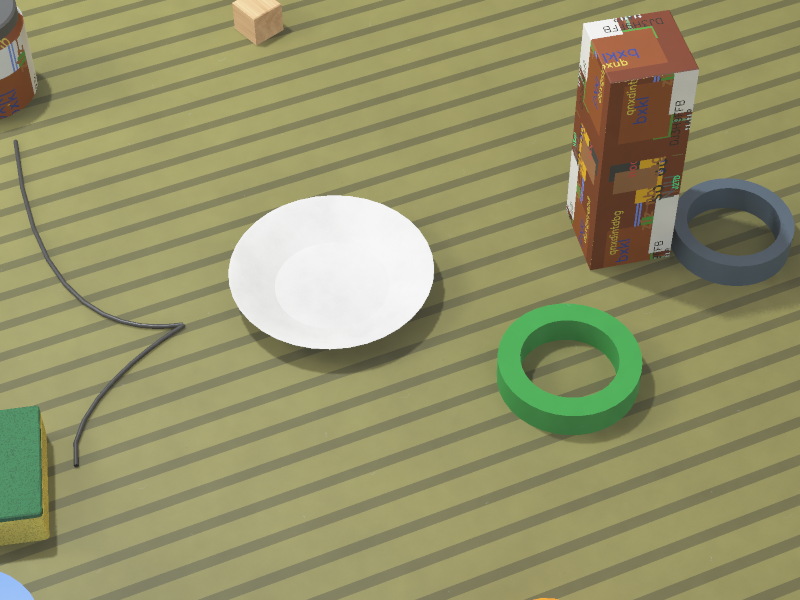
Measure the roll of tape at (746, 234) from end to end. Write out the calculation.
Actual size ≈ 9.4 cm
Edge pixels: (675, 223), (791, 241)
Apparent size = √((791 - 675)² + (241 - 223)²) = 117 px
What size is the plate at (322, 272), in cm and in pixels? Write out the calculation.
Actual size ≈ 16.4 cm
Edge pixels: (228, 272), (433, 272)
Apparent size = 433 - 228 = 205 px
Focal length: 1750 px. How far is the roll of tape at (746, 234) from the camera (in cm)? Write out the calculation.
Depth = focal length · actual size / apparent size = 1750 · 9.4 / 117 = 140.6 cm
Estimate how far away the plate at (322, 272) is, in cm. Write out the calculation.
Depth = focal length · actual size / apparent size = 1750 · 16.4 / 205 = 140.0 cm
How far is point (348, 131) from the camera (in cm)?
154.0
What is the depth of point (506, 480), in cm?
129.7
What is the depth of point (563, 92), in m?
1.57
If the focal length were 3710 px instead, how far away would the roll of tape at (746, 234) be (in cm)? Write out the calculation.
Depth = focal length · actual size / apparent size = 3710 · 9.4 / 117 = 298.1 cm
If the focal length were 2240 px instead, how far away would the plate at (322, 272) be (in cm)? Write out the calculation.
Depth = focal length · actual size / apparent size = 2240 · 16.4 / 205 = 179.2 cm
